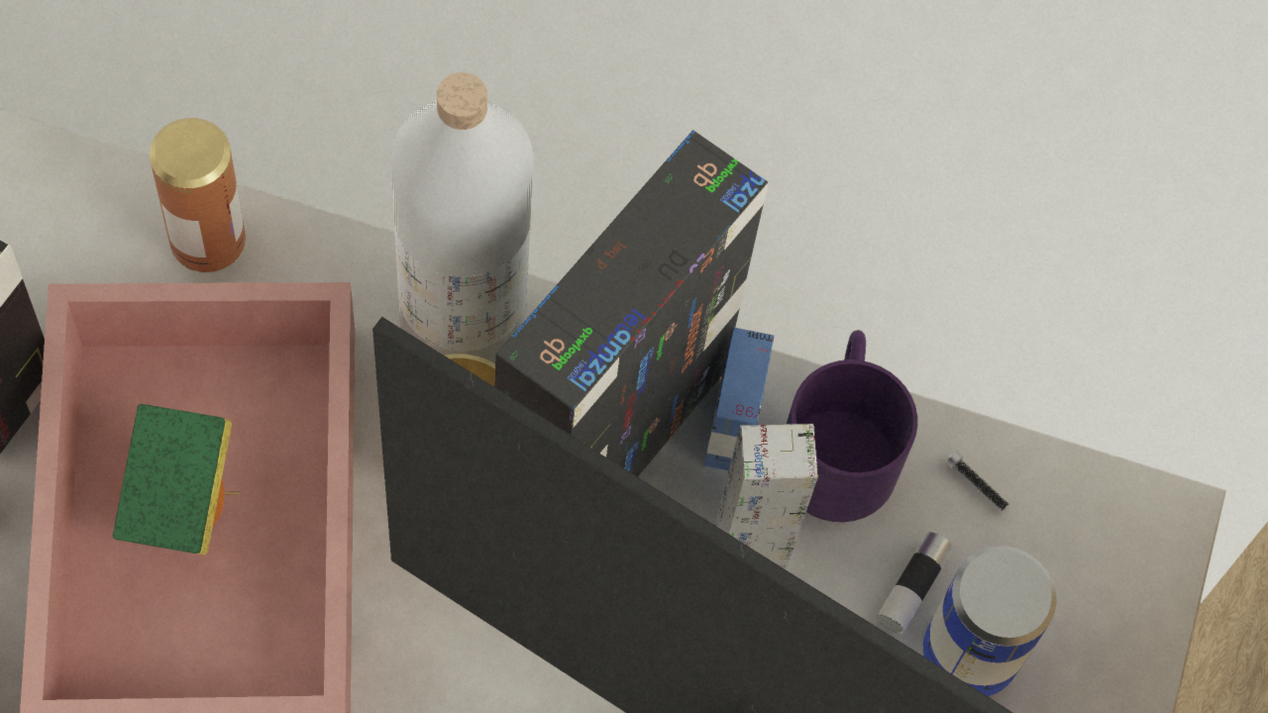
> Quick sanity check: the bottle at (x=462, y=220) more than 90 cm out from the camera?
yes
> From the battery at (x=914, y=582), how far is the box at (x=643, y=310), in centimetres?
34
> At what distance from the camera does the spot at (x=830, y=200) appear, in centimetres?
258
